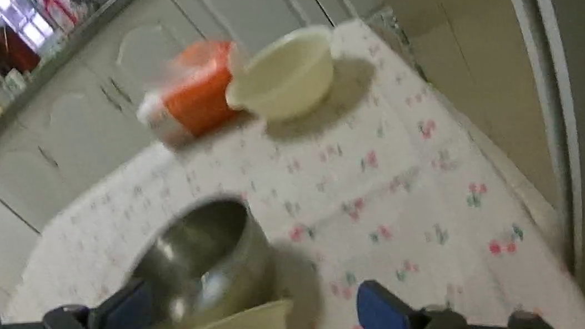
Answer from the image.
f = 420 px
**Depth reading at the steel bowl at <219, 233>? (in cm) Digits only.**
20.8

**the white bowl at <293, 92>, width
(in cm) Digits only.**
8.4

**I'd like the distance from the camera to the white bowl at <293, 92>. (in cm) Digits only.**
32.0

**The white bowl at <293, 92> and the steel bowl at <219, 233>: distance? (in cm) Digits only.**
15.6

